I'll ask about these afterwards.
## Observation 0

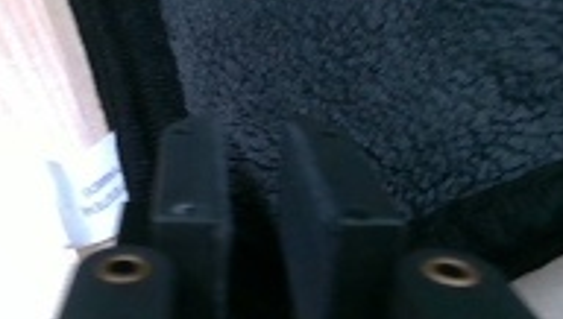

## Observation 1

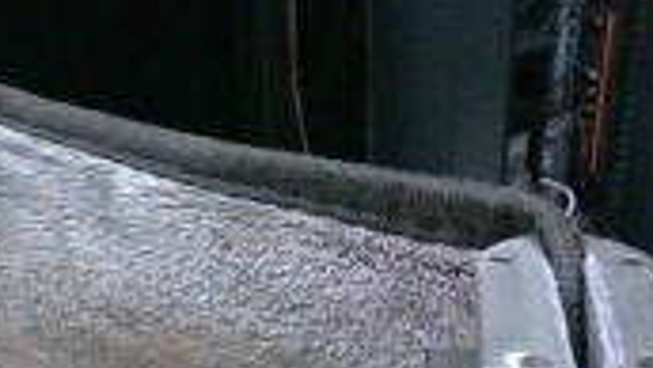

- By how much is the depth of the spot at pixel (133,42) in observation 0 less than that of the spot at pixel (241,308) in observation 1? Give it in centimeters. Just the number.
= 4.5
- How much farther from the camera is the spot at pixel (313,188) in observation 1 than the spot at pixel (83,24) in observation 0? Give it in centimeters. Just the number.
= 2.7
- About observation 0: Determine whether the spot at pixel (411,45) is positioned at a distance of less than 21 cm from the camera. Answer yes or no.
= yes
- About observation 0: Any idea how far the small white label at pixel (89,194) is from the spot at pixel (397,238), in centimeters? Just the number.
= 7.7
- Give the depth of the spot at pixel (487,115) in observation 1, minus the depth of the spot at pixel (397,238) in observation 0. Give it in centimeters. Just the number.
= 148.9
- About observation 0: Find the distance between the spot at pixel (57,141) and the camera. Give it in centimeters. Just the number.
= 13.5
